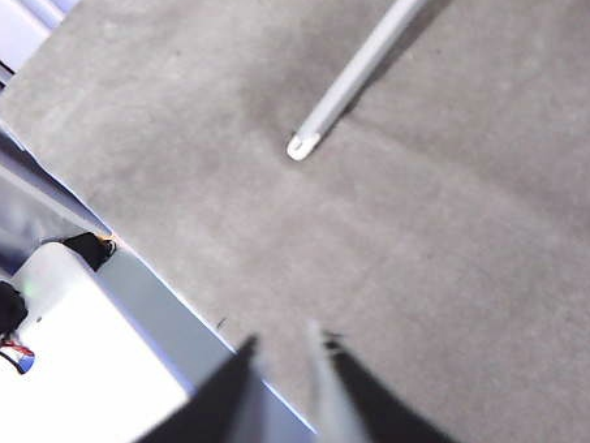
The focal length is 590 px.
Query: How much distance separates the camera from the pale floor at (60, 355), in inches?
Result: Around 18.5 inches.
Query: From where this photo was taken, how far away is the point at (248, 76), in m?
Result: That's 0.517 metres.
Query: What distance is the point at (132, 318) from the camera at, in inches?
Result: Roughly 17.7 inches from the viewpoint.
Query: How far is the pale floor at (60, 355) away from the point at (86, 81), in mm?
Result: Approximately 328 millimetres.
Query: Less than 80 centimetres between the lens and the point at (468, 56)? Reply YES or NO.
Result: YES
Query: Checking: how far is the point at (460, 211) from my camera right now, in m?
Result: Roughly 0.350 metres.
